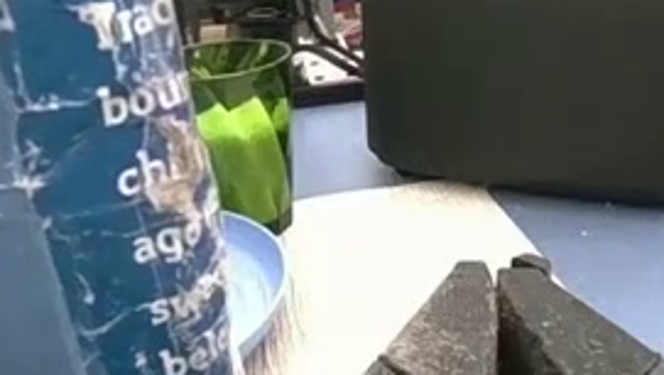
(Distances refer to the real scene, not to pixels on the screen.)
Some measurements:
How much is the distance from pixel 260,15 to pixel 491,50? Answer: Around 11 in
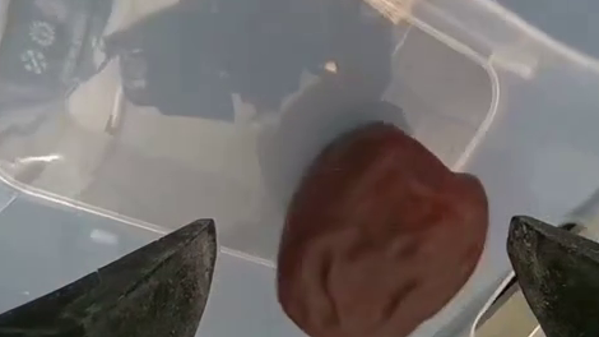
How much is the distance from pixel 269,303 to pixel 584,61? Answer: Around 7 in
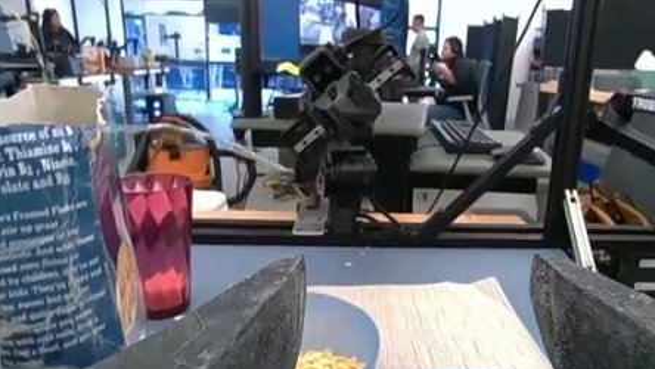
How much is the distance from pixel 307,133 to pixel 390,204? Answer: Around 22 in
